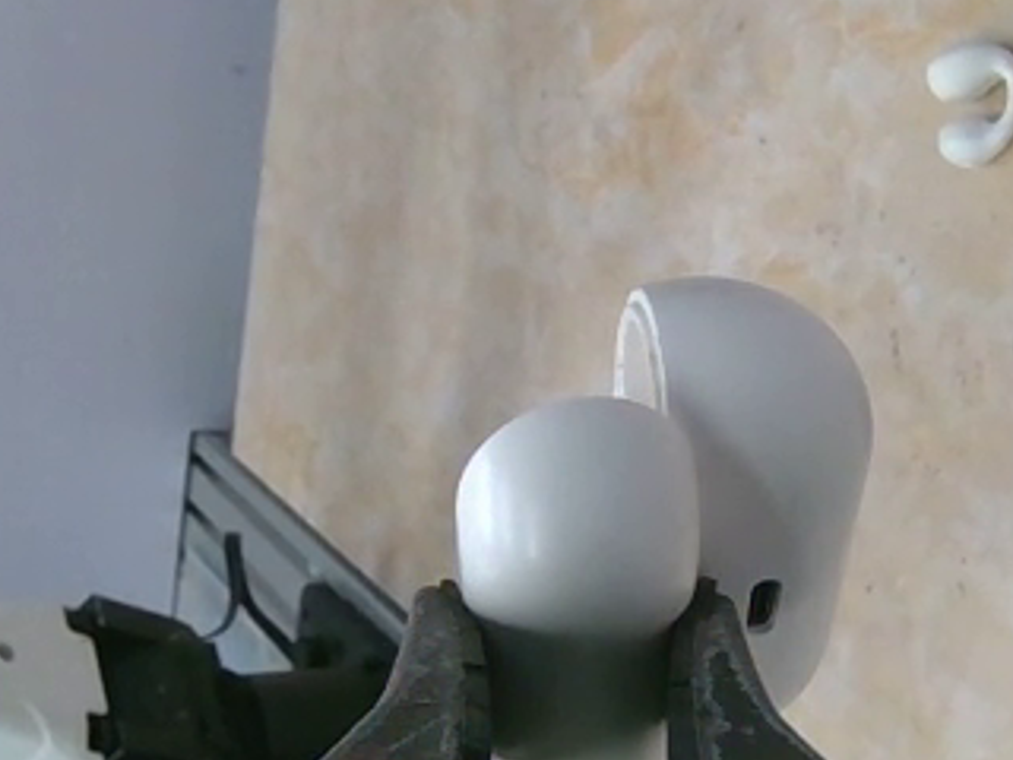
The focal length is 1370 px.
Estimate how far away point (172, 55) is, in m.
0.736
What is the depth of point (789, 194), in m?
0.378
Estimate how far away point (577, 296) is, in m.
0.468
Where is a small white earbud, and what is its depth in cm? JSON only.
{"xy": [976, 68], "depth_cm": 31.3}
